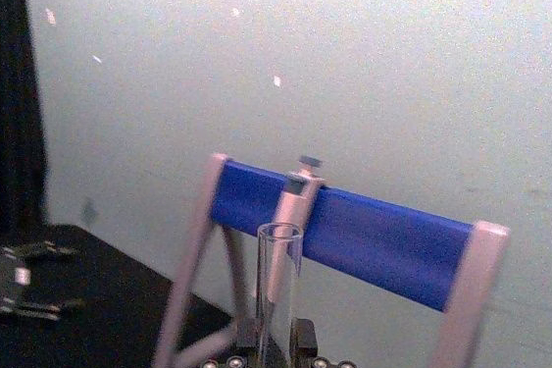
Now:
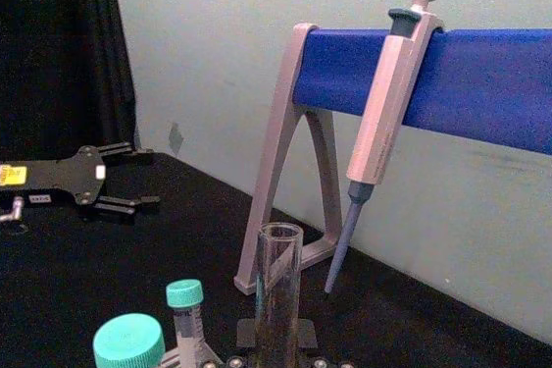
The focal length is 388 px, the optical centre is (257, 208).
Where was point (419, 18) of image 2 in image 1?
[308, 182]
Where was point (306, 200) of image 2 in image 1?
[219, 290]
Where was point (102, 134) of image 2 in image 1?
[6, 205]
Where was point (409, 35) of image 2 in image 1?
[302, 194]
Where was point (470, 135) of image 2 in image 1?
[345, 271]
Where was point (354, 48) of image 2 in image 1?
[261, 186]
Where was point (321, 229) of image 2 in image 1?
[231, 314]
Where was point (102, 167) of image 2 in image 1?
[23, 269]
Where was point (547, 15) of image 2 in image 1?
[396, 172]
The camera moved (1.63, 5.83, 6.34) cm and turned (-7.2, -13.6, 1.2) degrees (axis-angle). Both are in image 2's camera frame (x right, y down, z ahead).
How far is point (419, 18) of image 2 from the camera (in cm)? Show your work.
Match in image 1: (308, 182)
Lens distortion: small
With the camera's turn undone = (308, 182) rotated by (7.2, 13.6, -1.2) degrees = (407, 127)
Shift in y = 127 - 18 = 109 px
Pixels from centre = 127 - 208 = -81 px
Depth = (focal length * move down - pixels from centre * move ahead) / shift = (388 * 5.83 - (-81) * 6.34) / 109 = (2262.04 - (-513.54)) / 109 = 2775.58 / 109 = 25.5 cm
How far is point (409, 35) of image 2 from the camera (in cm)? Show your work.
Match in image 1: (302, 194)
Lens distortion: small
With the camera's turn undone = (302, 194) rotated by (7.2, 13.6, -1.2) degrees = (400, 140)
Shift in y = 140 - 35 = 105 px
Pixels from centre = 140 - 208 = -68 px
Depth = (focal length * move down - pixels from centre * move ahead) / shift = (388 * 5.83 - (-68) * 6.34) / 105 = (2262.04 - (-431.12)) / 105 = 2693.16 / 105 = 25.6 cm
